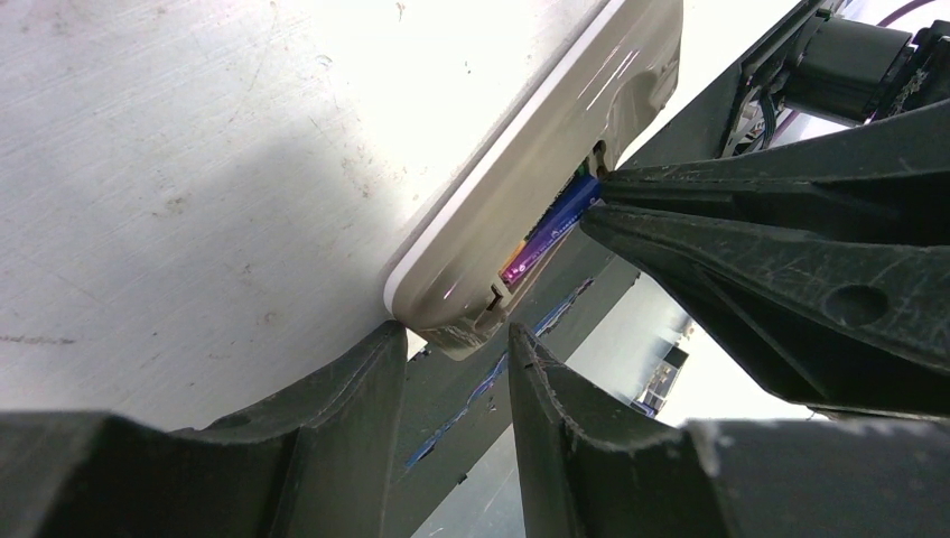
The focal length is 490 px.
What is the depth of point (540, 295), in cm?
22.5
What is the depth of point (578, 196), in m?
0.147
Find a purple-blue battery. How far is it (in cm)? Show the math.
Pixel: (578, 196)
Edges: (501, 275), (596, 180)
Apparent size = √((596 − 501)² + (275 − 180)²) = 134 px
True size ≈ 4.1 cm
Distance = focal length × true size / apparent size = 490 × 4.1 / 134 = 15.0 cm
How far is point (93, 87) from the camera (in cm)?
6.7
